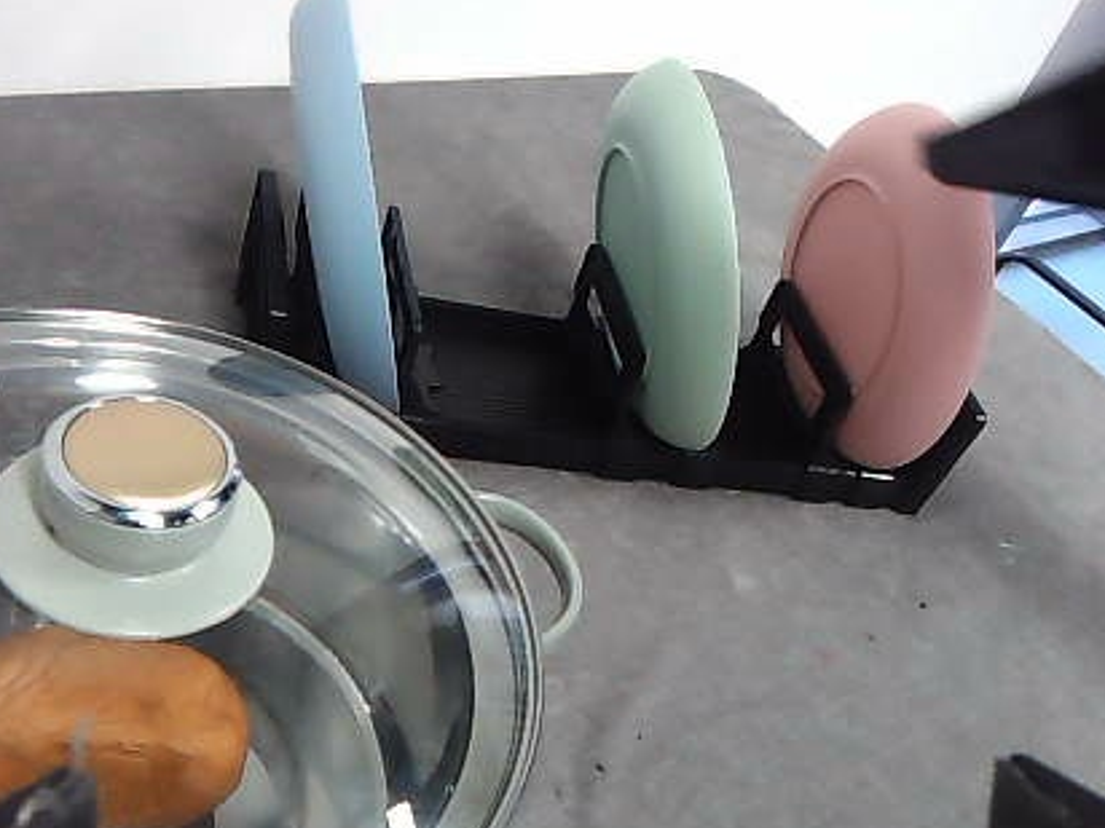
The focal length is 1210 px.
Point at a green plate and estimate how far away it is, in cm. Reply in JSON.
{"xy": [666, 202], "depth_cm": 57.1}
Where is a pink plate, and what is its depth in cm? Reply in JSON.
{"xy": [891, 250], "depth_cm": 62.5}
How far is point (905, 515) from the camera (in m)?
0.741
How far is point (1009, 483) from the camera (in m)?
0.808
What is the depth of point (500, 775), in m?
0.343
